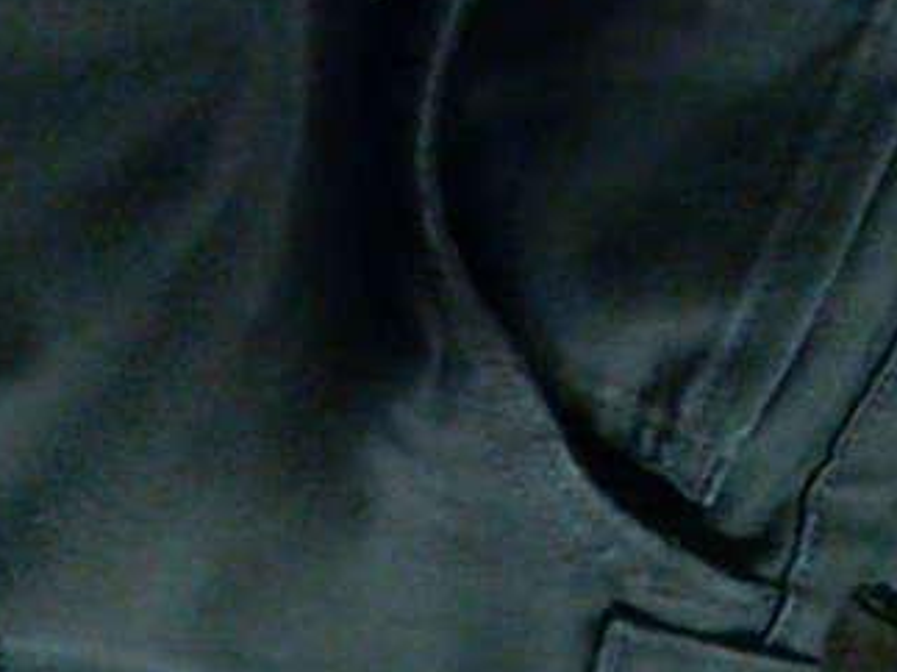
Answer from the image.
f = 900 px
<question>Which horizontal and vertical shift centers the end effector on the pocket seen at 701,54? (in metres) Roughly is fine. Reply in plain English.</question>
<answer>That's 0.04 m right and 0.05 m up.</answer>
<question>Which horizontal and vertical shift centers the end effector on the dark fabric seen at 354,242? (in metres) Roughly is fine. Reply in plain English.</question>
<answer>That's 0.01 m left and 0.02 m up.</answer>
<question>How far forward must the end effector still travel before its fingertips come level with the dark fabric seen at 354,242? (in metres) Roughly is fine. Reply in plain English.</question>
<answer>0.06 m from the fingertips.</answer>
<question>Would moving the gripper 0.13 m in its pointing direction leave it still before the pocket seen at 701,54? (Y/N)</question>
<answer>N</answer>
